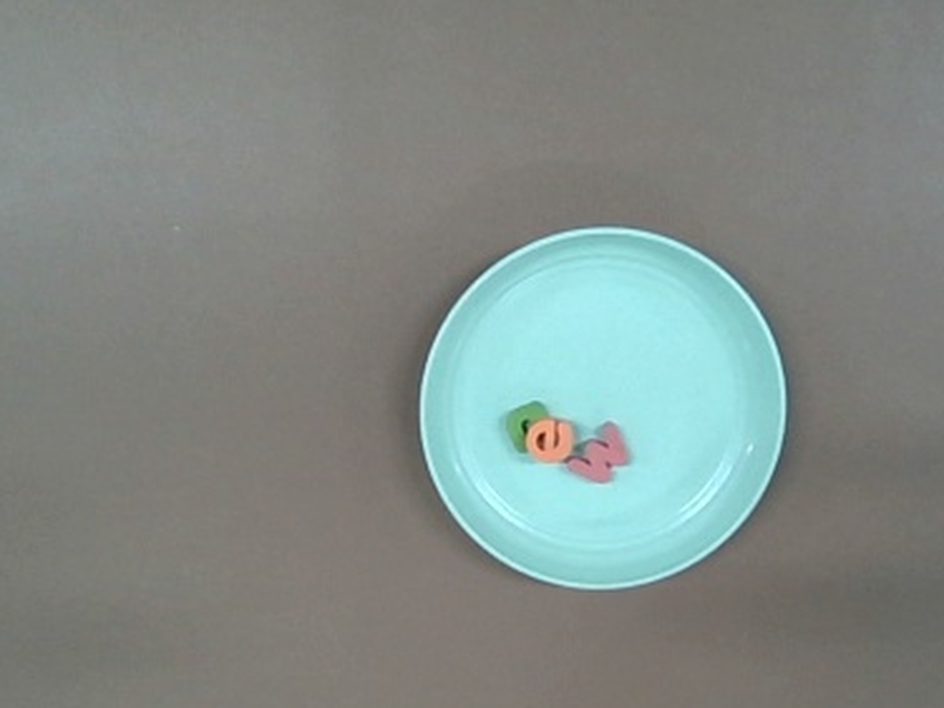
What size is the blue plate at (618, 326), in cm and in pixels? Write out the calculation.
Real size ≈ 19.7 cm
Edges: (421, 409), (784, 409)
Size in pixels = 784 - 421 = 363 px
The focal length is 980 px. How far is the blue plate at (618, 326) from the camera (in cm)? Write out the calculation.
Depth = focal length · real size / size in pixels = 980 · 19.7 / 363 = 53.2 cm
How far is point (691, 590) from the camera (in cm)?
57.5
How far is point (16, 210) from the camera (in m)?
0.532
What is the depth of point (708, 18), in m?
0.502
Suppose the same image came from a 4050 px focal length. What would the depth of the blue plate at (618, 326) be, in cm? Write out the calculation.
Depth = focal length · real size / size in pixels = 4050 · 19.7 / 363 = 219.8 cm
